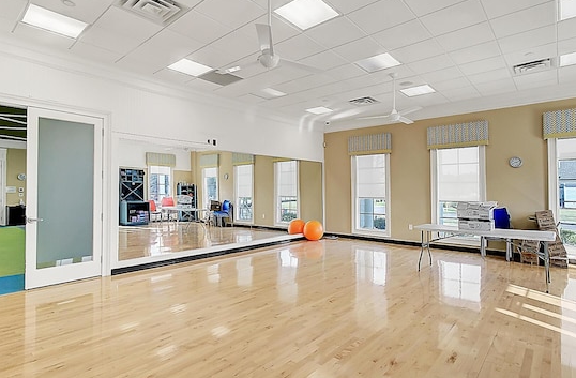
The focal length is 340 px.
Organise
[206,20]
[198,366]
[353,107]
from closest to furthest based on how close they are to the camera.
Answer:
[198,366], [206,20], [353,107]

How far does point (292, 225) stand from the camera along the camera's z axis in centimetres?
904

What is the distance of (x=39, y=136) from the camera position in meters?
4.55

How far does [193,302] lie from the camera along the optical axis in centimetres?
392

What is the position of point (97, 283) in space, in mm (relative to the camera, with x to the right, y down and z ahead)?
(-2628, 1301, 4750)

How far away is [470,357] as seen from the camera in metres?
2.63

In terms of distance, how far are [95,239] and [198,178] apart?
8392 mm

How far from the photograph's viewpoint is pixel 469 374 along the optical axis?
2.38 m

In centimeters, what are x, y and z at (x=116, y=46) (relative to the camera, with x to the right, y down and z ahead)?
(-223, -185, 442)

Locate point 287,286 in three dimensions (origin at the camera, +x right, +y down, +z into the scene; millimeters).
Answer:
(-7, 1301, 4578)

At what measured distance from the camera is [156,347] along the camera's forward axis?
2797 millimetres

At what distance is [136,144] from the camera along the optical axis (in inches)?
481

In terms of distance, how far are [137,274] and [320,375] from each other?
151 inches

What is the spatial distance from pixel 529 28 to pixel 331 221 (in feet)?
20.5

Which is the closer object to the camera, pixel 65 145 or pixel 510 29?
pixel 510 29

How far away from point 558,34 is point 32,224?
701 centimetres

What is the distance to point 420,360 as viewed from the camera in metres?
2.57

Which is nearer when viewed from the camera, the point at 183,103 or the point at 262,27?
the point at 262,27

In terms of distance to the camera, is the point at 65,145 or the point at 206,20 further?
the point at 65,145

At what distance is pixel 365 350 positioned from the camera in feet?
8.94

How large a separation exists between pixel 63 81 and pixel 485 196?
24.8 feet

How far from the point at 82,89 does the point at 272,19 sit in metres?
3.03

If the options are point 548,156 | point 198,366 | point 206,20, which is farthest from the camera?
point 548,156
